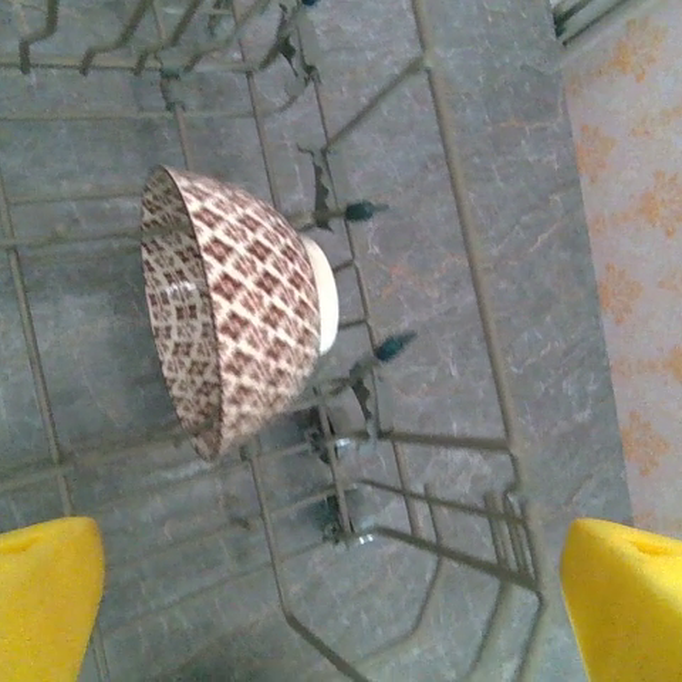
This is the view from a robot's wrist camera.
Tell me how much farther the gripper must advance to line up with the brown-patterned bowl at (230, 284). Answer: 0.100 metres
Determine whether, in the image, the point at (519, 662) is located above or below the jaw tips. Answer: Below
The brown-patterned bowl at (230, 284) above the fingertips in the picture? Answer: Yes
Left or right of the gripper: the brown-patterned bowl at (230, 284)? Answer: Left
